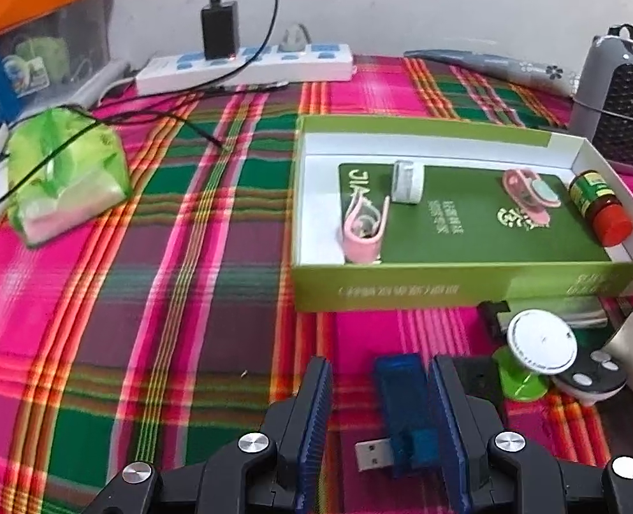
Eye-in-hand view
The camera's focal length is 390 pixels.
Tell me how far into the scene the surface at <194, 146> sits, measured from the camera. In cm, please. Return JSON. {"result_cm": 31.3}
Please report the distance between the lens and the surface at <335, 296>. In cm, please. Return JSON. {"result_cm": 18.7}
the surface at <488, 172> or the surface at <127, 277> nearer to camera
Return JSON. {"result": "surface at <127, 277>"}
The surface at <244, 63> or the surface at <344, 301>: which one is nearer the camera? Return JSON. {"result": "surface at <344, 301>"}
